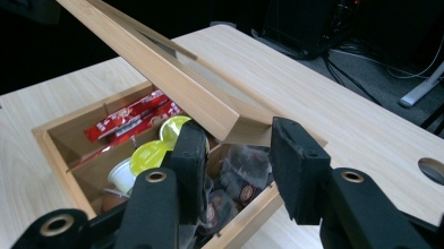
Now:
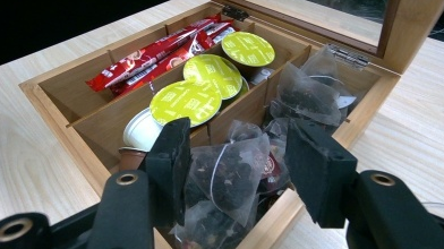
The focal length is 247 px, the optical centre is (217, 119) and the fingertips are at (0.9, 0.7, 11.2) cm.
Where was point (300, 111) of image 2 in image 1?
[241, 173]
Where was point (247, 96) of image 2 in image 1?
[212, 152]
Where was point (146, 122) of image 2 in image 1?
[126, 169]
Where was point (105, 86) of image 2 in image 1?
[99, 138]
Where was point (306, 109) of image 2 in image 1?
[245, 172]
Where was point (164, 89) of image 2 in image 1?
[143, 147]
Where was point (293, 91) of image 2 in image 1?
[239, 156]
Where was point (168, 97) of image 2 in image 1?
[144, 154]
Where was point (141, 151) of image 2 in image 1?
[119, 193]
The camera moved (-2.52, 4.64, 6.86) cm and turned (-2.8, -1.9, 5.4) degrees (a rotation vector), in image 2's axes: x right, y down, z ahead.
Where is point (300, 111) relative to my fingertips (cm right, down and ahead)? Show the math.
Same point in image 1: (241, 173)
Lens distortion: small
Without the rotation = (241, 173) rotated by (2.8, 1.9, -5.4) degrees = (253, 158)
Shift in x = 253 - 300 = -47 px
Pixels from centre = 253 - 217 = 36 px
Depth = (focal length * move right - pixels from centre * move ahead) / shift = (247 * (-2.52) - 36 * 6.86) / (-47) = (-622.44 - 246.96) / (-47) = -869.4 / (-47) = 18.5 cm
Right of the camera = (x - centre x) * depth / focal length = (300 - 217) * 18.5 / 247 = 6.2 cm
Down from the camera = (y - centre y) * depth / focal length = (111 - 119) * 18.5 / 247 = -0.6 cm
Offset = (right, down, depth) - fingertips = (6.2, -0.6, 18.5) - (0.9, 0.7, 11.2) = (5.3, -1.3, 7.3) cm
Would the fingertips close on that exact spot? no
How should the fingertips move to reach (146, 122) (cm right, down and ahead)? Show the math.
Same point in image 1: (126, 169)
Lens distortion: small
Without the rotation = (126, 169) rotated by (2.8, 1.9, -5.4) degrees = (140, 164)
Shift in y = 164 - 122 = 42 px
Pixels from centre = 164 - 119 = 45 px
Depth = (focal length * move down - pixels from centre * move ahead) / shift = (247 * 4.64 - 45 * 6.86) / 42 = (1146.08 - 308.7) / 42 = 837.38 / 42 = 19.9 cm
Right of the camera = (x - centre x) * depth / focal length = (146 - 217) * 19.9 / 247 = -5.7 cm
Down from the camera = (y - centre y) * depth / focal length = (122 - 119) * 19.9 / 247 = 0.2 cm
Offset = (right, down, depth) - fingertips = (-5.7, 0.2, 19.9) - (0.9, 0.7, 11.2) = (-6.6, -0.5, 8.7) cm
Would the fingertips close on that exact spot? no
